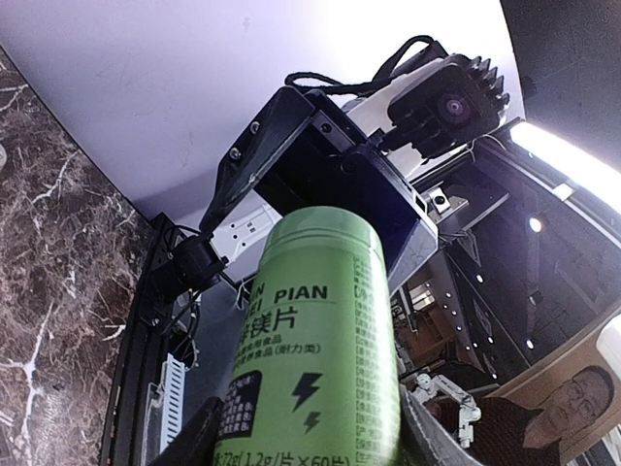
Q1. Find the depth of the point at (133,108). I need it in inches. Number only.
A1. 22.8

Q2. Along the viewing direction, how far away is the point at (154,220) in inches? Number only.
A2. 27.5

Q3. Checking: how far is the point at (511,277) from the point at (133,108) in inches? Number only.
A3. 192.4

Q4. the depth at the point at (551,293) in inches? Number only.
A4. 128.1

